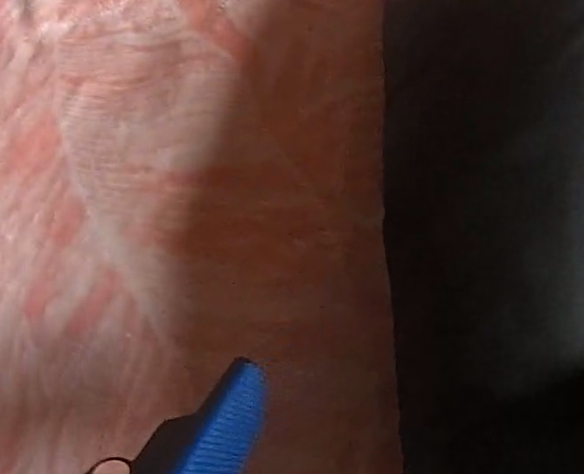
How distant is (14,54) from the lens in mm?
238

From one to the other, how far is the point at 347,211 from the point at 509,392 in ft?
0.326

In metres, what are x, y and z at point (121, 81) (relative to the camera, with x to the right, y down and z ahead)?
(-0.078, -0.066, 0.223)

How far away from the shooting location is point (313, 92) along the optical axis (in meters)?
0.214

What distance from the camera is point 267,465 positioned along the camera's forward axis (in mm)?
156

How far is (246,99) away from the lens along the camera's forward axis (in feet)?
0.703

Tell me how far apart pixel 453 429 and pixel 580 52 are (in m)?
0.108

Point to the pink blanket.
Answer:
(53, 146)

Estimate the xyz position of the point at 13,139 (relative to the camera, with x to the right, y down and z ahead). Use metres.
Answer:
(-0.127, -0.040, 0.214)

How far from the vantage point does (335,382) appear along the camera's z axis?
166mm

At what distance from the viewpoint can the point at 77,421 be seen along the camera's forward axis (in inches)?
6.48

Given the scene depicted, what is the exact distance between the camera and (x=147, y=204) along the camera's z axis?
0.645 feet

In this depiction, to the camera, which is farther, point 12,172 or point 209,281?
point 12,172

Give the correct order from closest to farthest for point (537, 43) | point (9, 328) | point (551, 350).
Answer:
point (551, 350)
point (537, 43)
point (9, 328)

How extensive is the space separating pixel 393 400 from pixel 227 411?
0.253 ft

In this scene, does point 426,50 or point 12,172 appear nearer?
point 426,50

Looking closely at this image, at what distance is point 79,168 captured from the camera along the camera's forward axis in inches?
8.06
